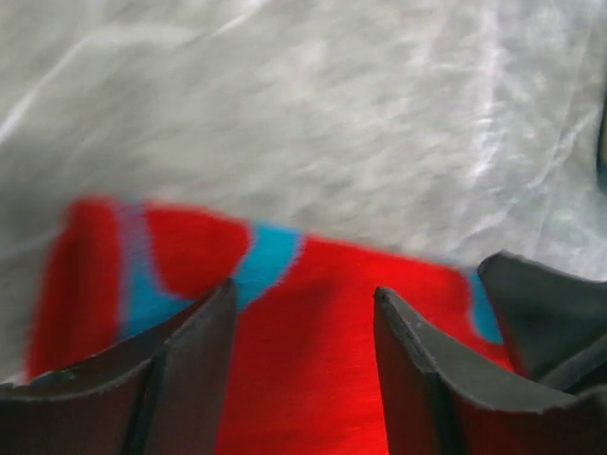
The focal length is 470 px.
Q1. How much distance separates the camera from the spot at (571, 347)?
A1. That's 20.1 cm.

Q2. Determine whether the spot at (417, 138) is located at a distance greater than 50 cm from the camera. True or false?
A2. False

Q3. Answer this for the image: the spot at (460, 146) closer to the camera than the spot at (307, 80)? True or false?
A3. False

Q4. Camera distance of the spot at (309, 437)?
A4. The camera is 18.2 cm from the spot at (309, 437).

Q5. I want to know how far the spot at (374, 74) is from the camera.
A5. Its depth is about 19.1 cm.

